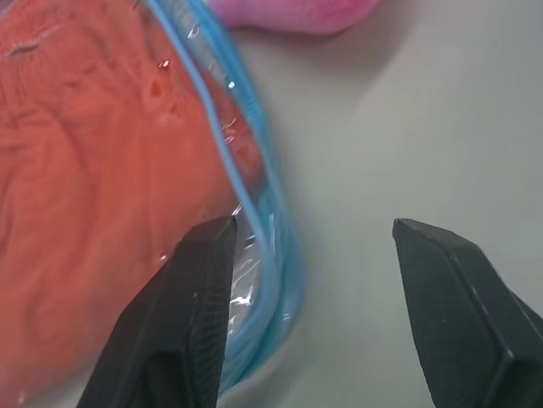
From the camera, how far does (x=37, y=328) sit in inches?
6.64

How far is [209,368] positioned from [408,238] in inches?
1.98

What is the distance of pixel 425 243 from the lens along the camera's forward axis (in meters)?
0.080

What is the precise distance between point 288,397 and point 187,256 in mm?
76

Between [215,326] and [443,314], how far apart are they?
4.2cm

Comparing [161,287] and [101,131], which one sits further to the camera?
[101,131]

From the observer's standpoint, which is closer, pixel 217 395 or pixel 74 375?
pixel 217 395

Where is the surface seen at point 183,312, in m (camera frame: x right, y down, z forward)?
(-0.014, 0.017, 0.064)

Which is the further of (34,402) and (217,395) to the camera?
(34,402)

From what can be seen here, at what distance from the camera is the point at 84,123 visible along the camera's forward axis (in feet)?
0.600

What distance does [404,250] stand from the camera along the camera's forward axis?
9.2 cm

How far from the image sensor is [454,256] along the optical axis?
0.232 feet

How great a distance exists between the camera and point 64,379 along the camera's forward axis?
0.558ft

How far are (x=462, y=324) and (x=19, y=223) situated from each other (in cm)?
18.6

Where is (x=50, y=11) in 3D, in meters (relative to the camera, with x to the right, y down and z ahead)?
(-0.112, -0.098, 0.206)

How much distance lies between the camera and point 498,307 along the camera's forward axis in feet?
0.201

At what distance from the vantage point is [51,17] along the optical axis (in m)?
0.204

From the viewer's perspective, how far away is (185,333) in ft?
0.201

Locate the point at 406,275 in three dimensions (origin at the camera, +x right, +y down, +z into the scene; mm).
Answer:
(31, 16, 91)

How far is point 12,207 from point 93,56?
0.079 meters
